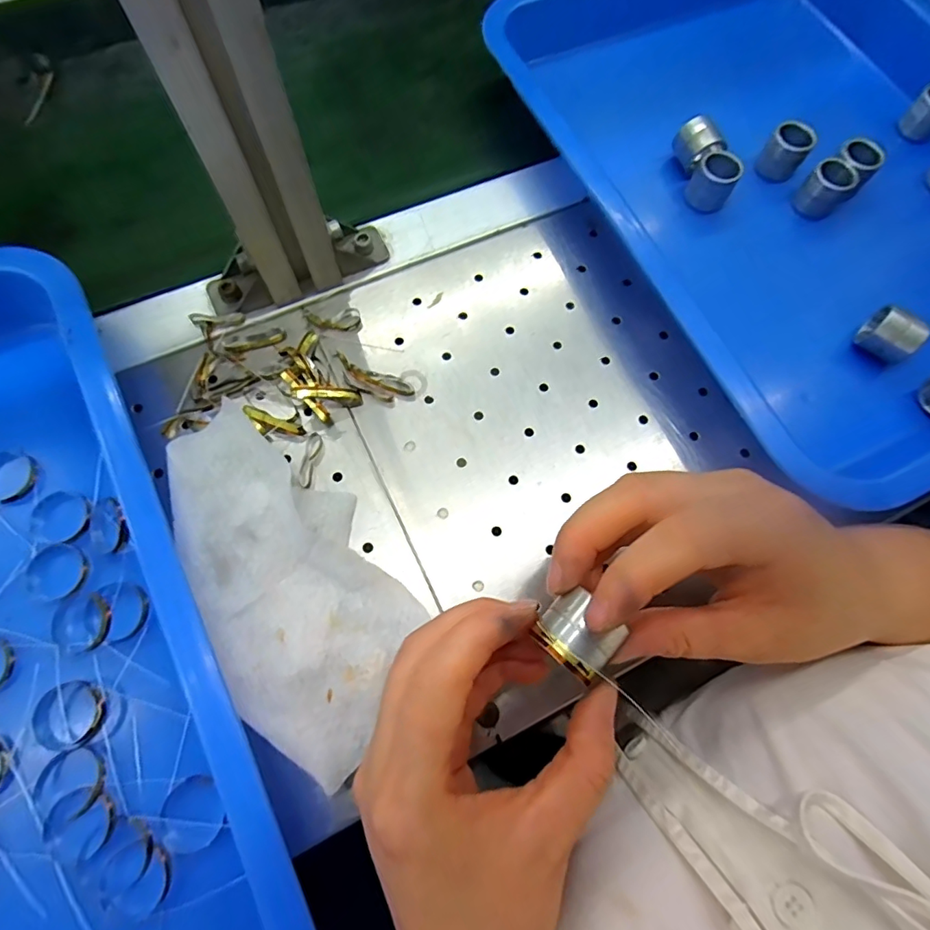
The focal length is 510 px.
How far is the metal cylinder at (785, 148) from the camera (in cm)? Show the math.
Endpoints: (806, 124), (762, 179)
True size ≈ 4.5 cm
Apparent size = √((806 - 762)² + (179 - 124)²) = 70 px
Depth = focal length · true size / apparent size = 510 · 4.5 / 70 = 32.8 cm
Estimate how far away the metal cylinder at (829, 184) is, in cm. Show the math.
Endpoints: (847, 164), (802, 217)
True size ≈ 4.4 cm
Apparent size = √((847 - 802)² + (217 - 164)²) = 70 px
Depth = focal length · true size / apparent size = 510 · 4.4 / 70 = 32.1 cm
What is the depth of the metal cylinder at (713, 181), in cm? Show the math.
Endpoints: (730, 152), (694, 210)
True size ≈ 4.2 cm
Apparent size = √((730 - 694)² + (210 - 152)²) = 68 px
Depth = focal length · true size / apparent size = 510 · 4.2 / 68 = 31.5 cm
